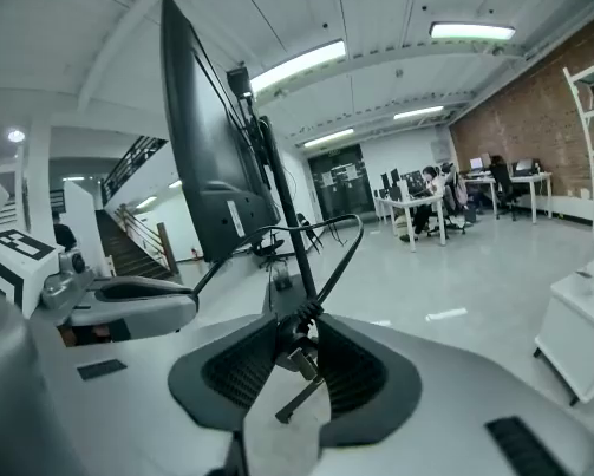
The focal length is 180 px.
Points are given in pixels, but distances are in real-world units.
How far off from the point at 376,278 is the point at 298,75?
112.98 inches

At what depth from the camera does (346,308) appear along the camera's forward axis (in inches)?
65.87

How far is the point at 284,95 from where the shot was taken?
1852mm

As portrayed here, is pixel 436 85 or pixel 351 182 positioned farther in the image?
pixel 351 182

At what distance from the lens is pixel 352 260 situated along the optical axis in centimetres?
285.6

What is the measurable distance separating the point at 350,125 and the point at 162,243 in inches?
208.84

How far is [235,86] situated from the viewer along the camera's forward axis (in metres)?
0.761

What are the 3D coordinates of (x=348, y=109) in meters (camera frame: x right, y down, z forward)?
(1.119, -2.770, 3.210)

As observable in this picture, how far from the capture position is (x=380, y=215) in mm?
5297

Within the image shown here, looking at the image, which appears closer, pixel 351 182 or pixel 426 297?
pixel 426 297

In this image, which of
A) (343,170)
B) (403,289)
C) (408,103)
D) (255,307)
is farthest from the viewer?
(343,170)

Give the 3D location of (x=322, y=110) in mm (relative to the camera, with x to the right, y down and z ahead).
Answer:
(524, -2592, 3097)

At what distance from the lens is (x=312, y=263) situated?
10.603 feet

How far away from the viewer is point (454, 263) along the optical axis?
170.7cm

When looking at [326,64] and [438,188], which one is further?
[438,188]

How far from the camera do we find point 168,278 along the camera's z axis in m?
3.670

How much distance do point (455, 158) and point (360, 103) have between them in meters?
3.582

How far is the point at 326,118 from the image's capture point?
3526mm

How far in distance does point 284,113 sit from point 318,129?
1.316 meters

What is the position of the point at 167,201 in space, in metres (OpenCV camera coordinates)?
(-4.194, -1.134, 4.942)

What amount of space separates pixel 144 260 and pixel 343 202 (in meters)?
5.826

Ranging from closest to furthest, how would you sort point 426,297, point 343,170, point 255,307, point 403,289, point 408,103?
point 426,297
point 403,289
point 255,307
point 408,103
point 343,170

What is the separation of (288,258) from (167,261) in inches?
116.67
